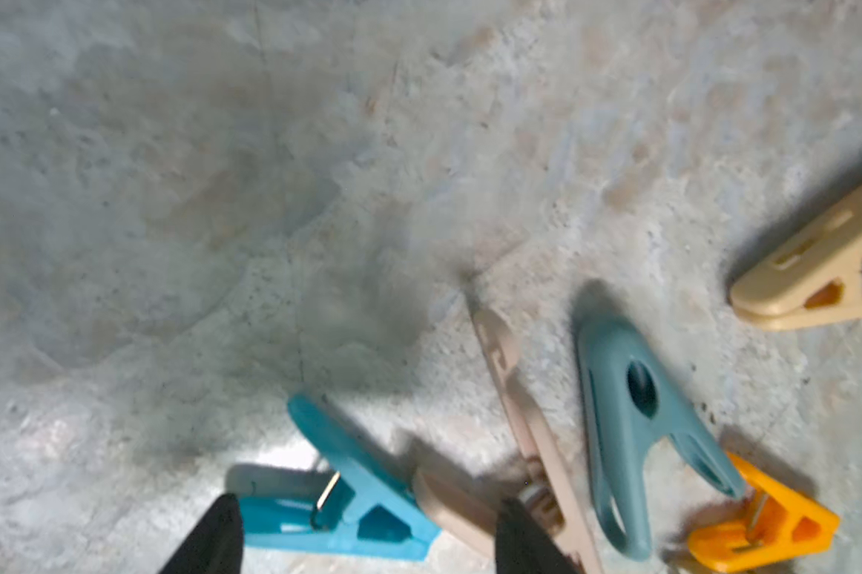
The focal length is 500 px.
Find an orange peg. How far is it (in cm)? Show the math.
Location: (785, 526)
Opposite edges: (744, 570), (786, 486)
Span in pixels = √((786 − 744)² + (570 − 486)²) = 94 px
Actual span ≈ 2.5 cm
Depth = focal length × actual span / span in pixels = 500 × 2.5 / 94 = 13.3 cm
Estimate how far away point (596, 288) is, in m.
0.122
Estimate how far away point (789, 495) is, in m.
0.135
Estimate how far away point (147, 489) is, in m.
0.105
